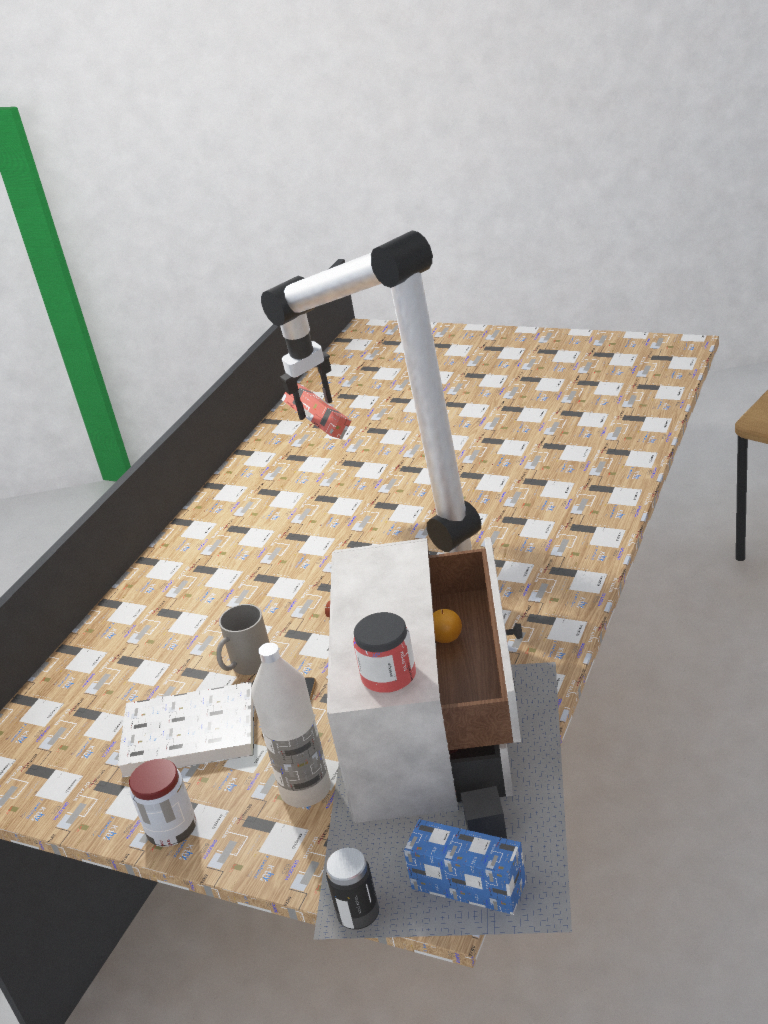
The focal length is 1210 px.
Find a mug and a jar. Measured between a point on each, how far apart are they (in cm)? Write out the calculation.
Mug: at (242, 638), depth ≈ 226.3 cm
Jar: at (384, 652), depth ≈ 180.8 cm
Gap across the image ≈ 26.7 cm
Depth gap = 226.3 − 180.8 = 45.5 cm
Total distance = √(gap across the image² + depth gap²) = √(26.7² + 45.5²) = 52.8 cm
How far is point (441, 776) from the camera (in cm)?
191.5
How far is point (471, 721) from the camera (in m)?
1.866
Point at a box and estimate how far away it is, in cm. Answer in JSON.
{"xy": [320, 413], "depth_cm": 242.5}
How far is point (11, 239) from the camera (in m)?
4.000
